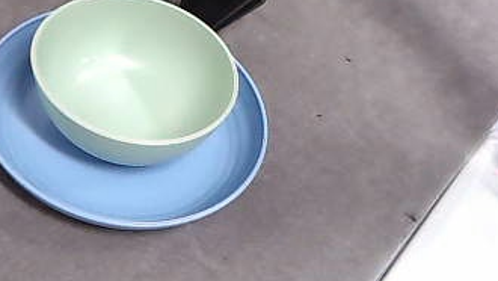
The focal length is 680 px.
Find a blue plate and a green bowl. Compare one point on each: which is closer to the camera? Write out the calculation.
Blue plate: at (98, 192), depth ≈ 43.7 cm
Green bowl: at (136, 79), depth ≈ 50.2 cm
Depths: 43.7 < 50.2
Answer: blue plate
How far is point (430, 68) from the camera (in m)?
0.61
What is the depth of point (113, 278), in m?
0.41
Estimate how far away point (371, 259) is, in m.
0.46
